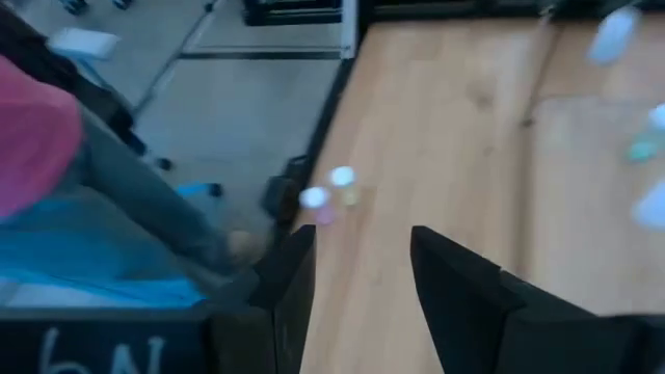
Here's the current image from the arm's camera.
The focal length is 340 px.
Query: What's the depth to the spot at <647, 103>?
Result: approximately 38.5 cm
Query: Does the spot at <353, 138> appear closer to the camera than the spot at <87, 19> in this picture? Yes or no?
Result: yes
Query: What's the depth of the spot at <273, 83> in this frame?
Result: approximately 191.9 cm
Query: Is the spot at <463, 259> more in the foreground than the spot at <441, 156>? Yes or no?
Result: yes
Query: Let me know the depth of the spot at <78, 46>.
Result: approximately 96.3 cm
